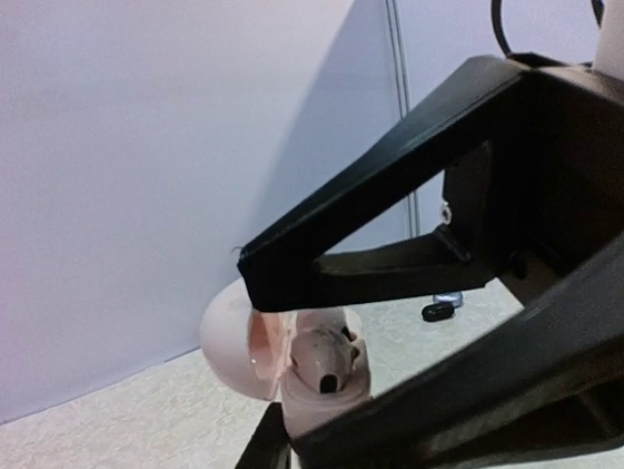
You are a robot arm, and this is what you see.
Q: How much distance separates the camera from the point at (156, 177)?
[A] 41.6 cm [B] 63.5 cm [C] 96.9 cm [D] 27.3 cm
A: [B]
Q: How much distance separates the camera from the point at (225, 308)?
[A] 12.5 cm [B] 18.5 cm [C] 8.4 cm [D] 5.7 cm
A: [C]
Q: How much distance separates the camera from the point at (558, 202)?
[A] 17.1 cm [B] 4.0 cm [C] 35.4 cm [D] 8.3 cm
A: [D]
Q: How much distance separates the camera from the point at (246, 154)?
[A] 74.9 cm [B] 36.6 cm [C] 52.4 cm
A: [A]
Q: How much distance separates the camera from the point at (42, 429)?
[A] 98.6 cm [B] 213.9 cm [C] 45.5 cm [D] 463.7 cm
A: [C]
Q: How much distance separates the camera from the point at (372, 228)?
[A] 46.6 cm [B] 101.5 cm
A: [B]
